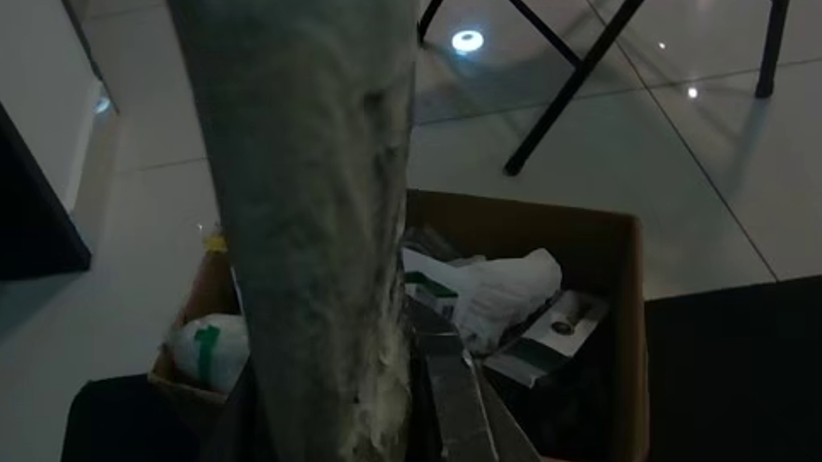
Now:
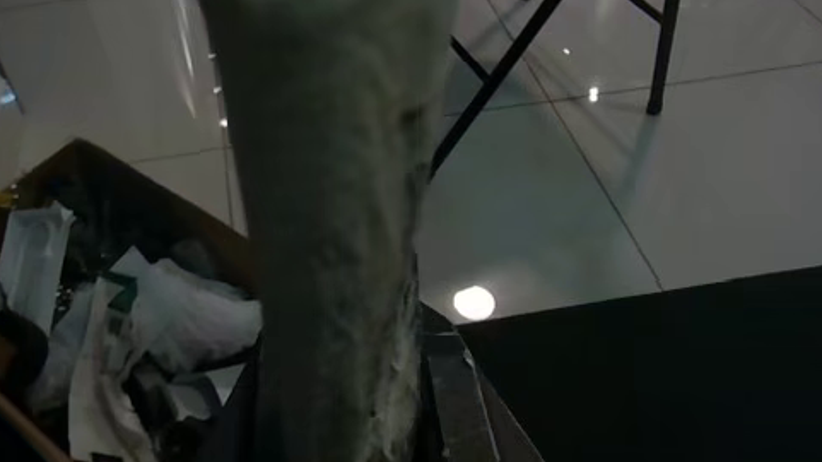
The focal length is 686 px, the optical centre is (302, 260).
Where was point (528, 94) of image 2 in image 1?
[623, 81]
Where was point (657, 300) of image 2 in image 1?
[769, 292]
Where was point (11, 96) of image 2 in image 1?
[106, 98]
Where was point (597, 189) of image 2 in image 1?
[700, 176]
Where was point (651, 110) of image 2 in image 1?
[761, 93]
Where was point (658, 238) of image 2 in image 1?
[770, 227]
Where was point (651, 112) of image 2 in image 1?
[761, 95]
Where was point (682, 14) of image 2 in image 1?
out of view
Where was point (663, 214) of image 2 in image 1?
[776, 202]
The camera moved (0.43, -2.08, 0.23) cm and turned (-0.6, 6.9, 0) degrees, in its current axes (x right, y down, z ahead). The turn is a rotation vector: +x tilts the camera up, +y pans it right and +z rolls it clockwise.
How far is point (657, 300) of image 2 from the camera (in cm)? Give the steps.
In image 1: (769, 292)
Lens distortion: too large to triangulate
Depth by eye ≈ 79.3 cm
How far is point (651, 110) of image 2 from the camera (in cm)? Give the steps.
In image 1: (761, 93)
Lens distortion: too large to triangulate
Depth by eye ≈ 96.7 cm
